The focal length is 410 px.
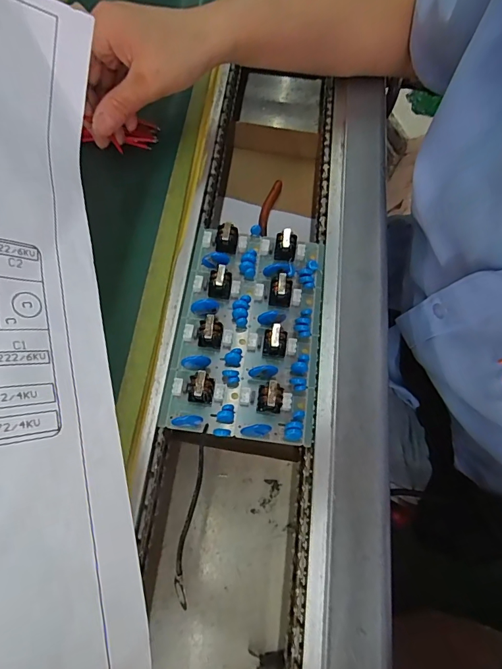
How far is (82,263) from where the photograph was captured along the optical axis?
17.9 centimetres

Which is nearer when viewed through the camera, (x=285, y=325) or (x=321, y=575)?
(x=321, y=575)

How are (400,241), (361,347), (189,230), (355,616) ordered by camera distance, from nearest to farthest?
(355,616)
(361,347)
(189,230)
(400,241)

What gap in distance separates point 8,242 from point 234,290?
170 millimetres

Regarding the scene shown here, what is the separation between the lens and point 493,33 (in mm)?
219

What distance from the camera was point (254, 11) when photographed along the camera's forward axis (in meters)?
0.296

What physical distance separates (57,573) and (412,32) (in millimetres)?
443

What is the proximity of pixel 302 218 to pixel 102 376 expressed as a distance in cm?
34.8

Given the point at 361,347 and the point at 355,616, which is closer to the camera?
the point at 355,616

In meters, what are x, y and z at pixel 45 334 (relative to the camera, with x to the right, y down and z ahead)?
(-0.080, 0.000, 0.162)

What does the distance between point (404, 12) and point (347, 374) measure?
0.304m

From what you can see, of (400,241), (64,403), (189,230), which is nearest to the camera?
(64,403)

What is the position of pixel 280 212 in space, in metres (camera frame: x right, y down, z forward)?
(0.033, -0.137, 0.466)

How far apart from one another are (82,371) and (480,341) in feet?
0.787

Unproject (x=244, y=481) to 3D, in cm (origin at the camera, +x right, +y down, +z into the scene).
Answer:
(-0.5, 12.7, 35.7)

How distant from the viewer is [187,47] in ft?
0.926

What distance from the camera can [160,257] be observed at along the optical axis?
1.001 feet

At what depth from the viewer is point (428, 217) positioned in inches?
11.21

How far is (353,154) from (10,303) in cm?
30.0

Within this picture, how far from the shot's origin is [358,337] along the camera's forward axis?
29.2cm

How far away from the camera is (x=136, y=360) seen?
0.272 metres

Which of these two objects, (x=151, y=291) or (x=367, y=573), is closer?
(x=367, y=573)

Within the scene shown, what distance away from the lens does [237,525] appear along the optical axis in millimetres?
345
